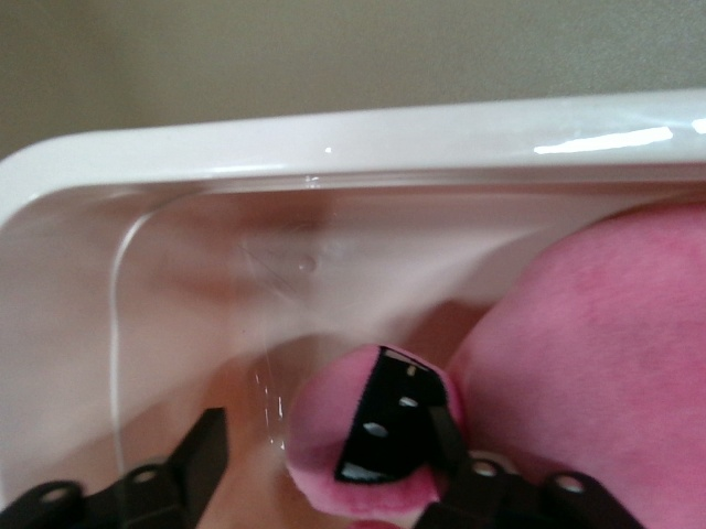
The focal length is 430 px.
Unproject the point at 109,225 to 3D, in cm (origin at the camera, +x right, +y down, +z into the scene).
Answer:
(-8.4, -1.4, 14.5)

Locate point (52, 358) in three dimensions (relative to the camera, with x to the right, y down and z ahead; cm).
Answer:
(-10.0, 3.0, 13.9)

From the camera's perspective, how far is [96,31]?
235 mm

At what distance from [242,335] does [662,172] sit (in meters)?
0.212

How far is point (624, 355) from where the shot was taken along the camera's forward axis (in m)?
0.123

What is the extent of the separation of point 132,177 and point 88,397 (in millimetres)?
100

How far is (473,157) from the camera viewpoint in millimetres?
79

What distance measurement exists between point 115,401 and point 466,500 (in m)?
0.138

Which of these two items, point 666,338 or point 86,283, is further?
point 86,283

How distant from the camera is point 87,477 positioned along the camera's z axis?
152 mm

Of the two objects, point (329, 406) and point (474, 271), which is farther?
point (474, 271)

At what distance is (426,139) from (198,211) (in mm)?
153

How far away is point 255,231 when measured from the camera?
23.3cm

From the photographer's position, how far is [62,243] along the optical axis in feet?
0.427

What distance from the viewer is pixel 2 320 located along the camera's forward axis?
12.3 cm

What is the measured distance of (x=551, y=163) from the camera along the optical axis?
0.077 meters

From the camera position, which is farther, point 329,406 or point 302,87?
point 302,87
